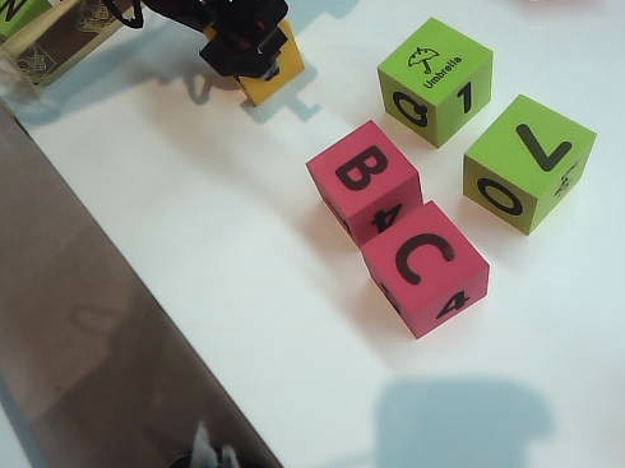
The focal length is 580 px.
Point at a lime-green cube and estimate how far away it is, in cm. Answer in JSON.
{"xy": [435, 79], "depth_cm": 36.7}
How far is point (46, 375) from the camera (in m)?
1.34
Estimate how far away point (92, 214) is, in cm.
47.1
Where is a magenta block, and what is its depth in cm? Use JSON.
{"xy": [426, 268], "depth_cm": 32.0}
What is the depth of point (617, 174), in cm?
36.0
